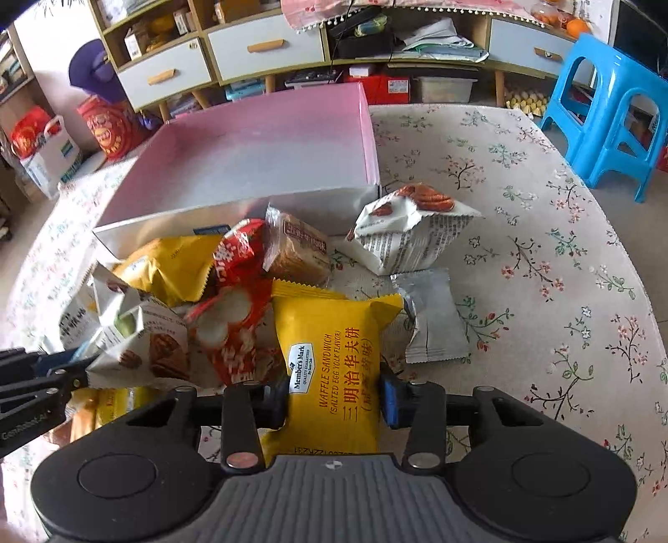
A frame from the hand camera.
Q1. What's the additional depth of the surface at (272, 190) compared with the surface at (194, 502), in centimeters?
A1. 22.6 cm.

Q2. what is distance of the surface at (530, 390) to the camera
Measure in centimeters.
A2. 15.3 cm.

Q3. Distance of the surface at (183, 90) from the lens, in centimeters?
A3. 83.2 cm.

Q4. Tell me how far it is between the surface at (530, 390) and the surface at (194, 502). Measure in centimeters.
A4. 18.1 cm.

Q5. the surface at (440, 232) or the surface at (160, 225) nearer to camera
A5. The surface at (440, 232).

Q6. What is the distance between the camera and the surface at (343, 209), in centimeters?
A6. 19.8 cm.

